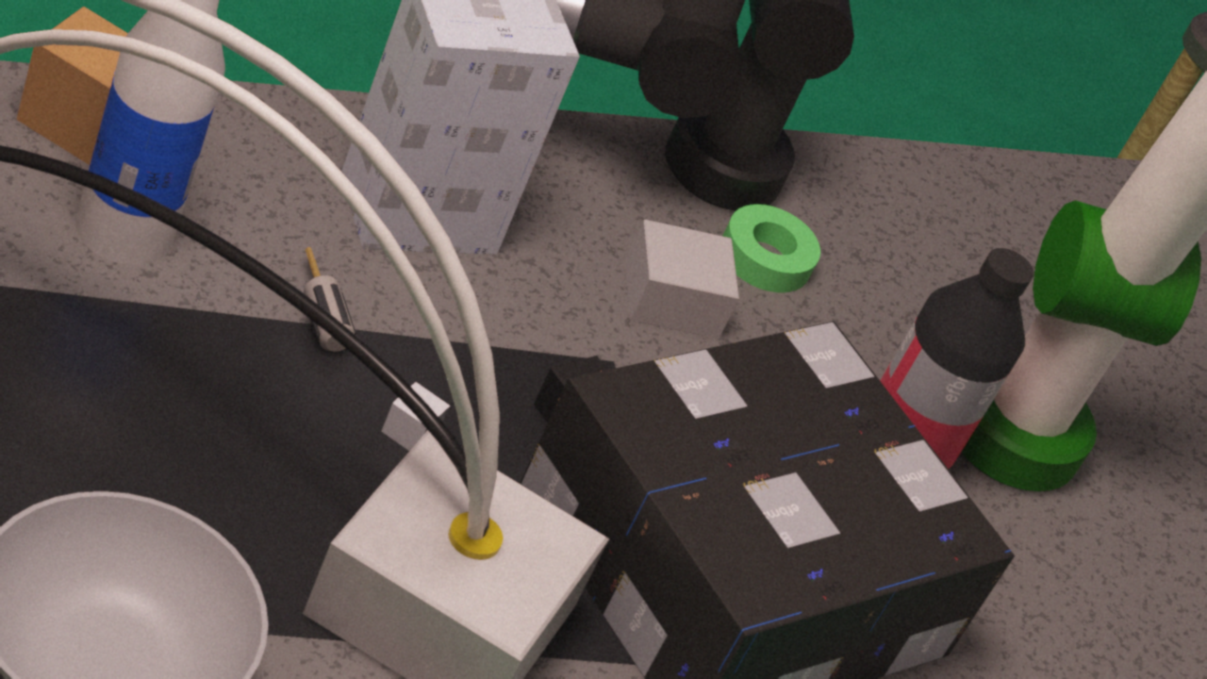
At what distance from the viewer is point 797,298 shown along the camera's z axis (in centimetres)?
176.4

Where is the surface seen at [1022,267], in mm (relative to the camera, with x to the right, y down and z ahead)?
(252, -43, 1583)

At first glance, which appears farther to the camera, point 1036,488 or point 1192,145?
point 1036,488

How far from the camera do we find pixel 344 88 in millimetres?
2819

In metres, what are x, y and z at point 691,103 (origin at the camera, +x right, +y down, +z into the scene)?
(0.057, -0.152, 1.696)

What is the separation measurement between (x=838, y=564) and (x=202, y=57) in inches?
17.97

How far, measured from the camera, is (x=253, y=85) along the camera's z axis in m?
1.734

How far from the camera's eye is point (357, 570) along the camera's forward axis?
1.394 metres

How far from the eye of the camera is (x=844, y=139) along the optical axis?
6.267 feet

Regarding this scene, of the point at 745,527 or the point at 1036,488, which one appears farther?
the point at 1036,488

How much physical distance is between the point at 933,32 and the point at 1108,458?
159.2 cm

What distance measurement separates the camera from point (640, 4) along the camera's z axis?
5.523ft

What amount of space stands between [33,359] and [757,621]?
1.443 ft

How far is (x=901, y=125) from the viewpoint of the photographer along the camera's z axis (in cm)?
311.1

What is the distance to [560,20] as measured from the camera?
1.603 meters

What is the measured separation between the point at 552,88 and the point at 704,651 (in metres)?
0.373

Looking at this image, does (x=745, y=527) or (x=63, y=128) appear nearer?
(x=745, y=527)
